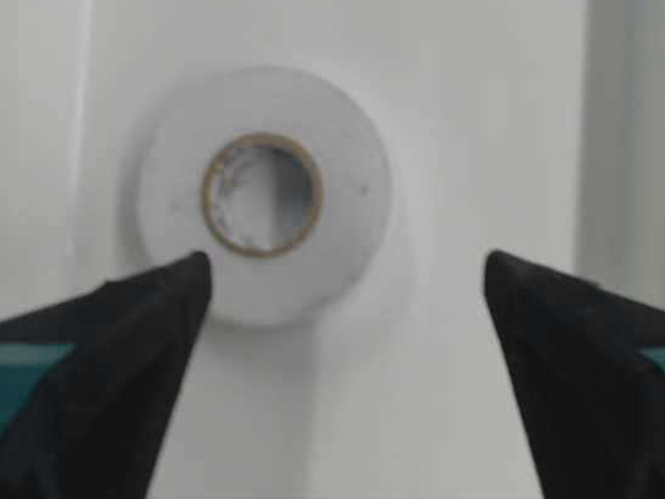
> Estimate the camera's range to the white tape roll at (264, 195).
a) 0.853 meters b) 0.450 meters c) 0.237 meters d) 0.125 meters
c
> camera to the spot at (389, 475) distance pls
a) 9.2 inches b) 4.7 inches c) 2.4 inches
a
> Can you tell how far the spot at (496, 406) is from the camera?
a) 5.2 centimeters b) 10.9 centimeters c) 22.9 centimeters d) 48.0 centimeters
c
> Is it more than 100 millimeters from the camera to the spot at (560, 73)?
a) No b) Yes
b
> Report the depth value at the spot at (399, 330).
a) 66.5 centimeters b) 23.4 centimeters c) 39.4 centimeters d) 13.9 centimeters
b
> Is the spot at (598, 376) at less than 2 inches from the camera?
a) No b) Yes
a
